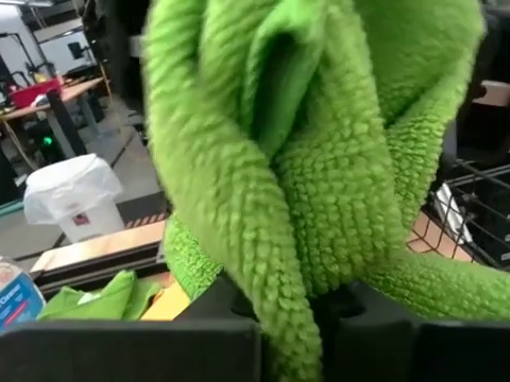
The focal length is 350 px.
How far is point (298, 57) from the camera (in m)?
0.065
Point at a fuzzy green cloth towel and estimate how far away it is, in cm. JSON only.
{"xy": [312, 197], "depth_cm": 7.1}
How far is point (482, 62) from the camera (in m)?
0.135
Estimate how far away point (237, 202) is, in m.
0.064
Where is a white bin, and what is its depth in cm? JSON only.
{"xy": [74, 187], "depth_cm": 228.1}
